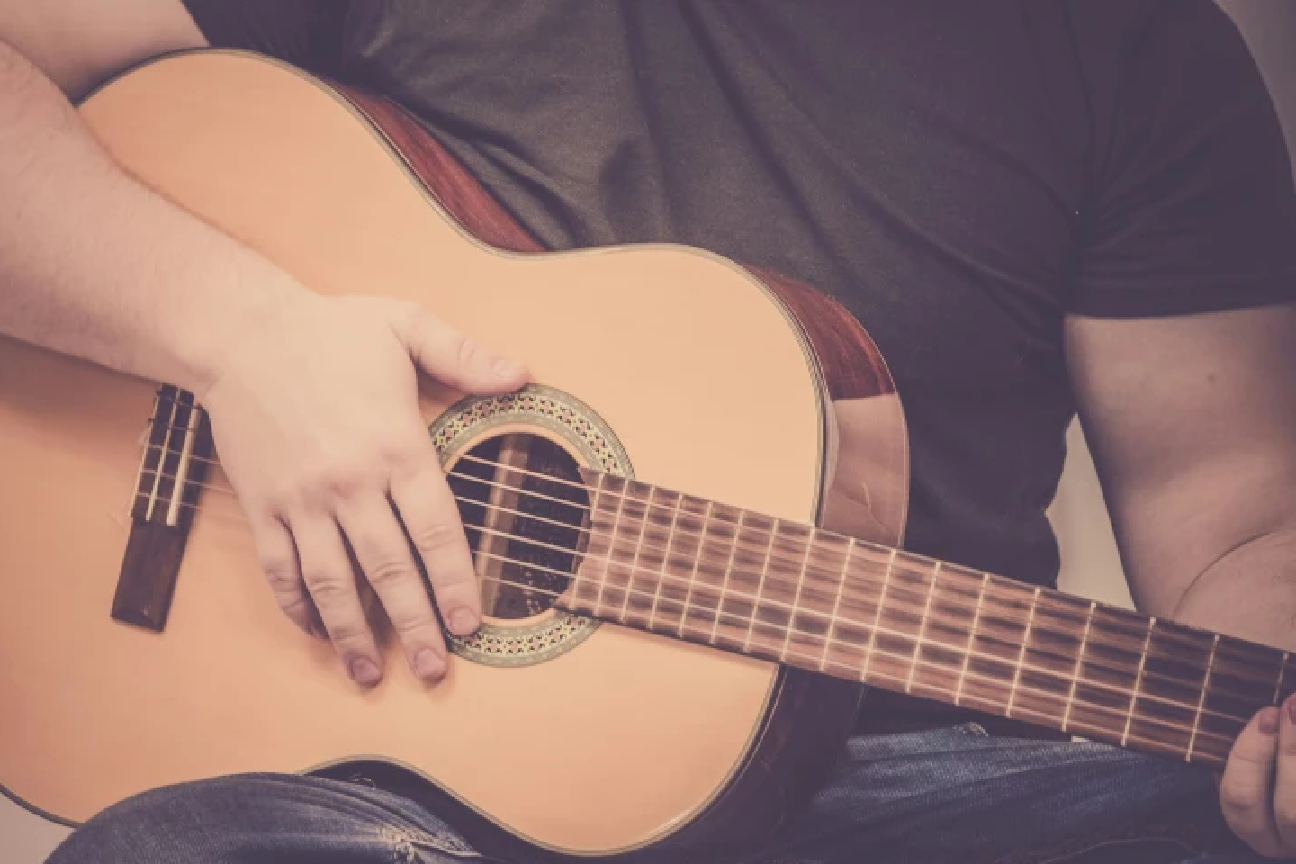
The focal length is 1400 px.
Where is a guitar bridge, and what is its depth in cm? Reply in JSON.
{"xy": [162, 508], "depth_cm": 78.6}
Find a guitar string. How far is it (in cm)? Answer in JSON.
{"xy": [850, 621], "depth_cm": 68.3}
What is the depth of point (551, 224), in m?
0.836
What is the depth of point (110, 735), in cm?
78.3
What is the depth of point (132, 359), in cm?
78.0
